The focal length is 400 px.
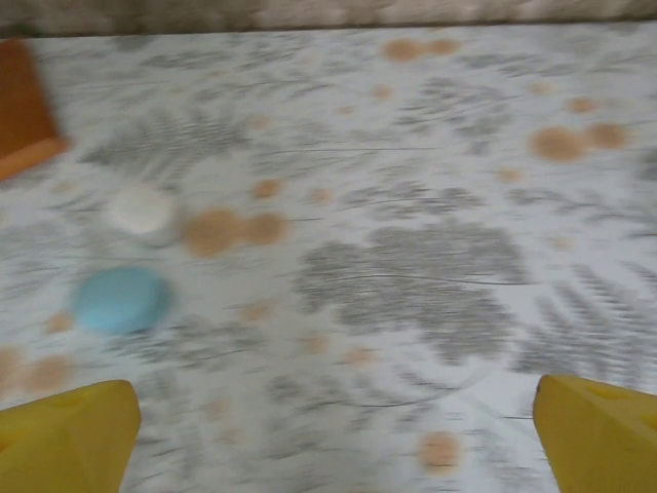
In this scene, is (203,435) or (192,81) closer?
(203,435)

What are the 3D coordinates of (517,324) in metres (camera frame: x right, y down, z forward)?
(0.116, 0.048, 0.248)

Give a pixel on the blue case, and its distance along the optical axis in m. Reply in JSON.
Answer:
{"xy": [121, 300], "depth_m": 0.255}

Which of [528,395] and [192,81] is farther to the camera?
[192,81]

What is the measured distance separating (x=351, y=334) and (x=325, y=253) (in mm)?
63

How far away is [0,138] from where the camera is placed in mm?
365

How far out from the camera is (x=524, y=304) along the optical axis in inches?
10.03

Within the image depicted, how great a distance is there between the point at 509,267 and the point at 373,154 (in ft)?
0.462

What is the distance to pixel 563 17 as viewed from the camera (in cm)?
41.4

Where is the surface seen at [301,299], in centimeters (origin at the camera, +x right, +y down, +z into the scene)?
(-2.0, 3.6, 27.1)

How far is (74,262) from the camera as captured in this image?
0.999ft

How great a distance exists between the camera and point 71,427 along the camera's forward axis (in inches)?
2.83

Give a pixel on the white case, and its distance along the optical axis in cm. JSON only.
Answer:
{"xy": [145, 211], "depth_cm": 29.3}

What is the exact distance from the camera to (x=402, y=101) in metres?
0.366

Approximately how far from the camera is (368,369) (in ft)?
0.796

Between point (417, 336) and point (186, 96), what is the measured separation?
1.063 feet

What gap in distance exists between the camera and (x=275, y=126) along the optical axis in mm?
363

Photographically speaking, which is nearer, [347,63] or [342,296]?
[342,296]

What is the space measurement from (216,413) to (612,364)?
0.234 m
